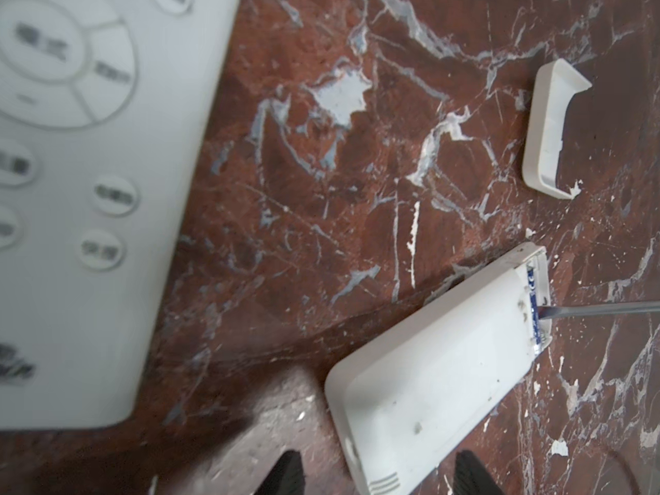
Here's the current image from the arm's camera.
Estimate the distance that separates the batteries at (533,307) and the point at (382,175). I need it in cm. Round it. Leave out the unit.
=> 9
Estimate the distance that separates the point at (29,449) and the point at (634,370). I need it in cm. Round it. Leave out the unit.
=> 37
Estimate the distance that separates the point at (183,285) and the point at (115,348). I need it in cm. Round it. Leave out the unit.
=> 2
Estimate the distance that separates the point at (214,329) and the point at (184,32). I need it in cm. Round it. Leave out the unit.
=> 7
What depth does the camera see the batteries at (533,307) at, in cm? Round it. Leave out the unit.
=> 15
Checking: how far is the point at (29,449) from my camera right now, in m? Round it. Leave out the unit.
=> 0.09
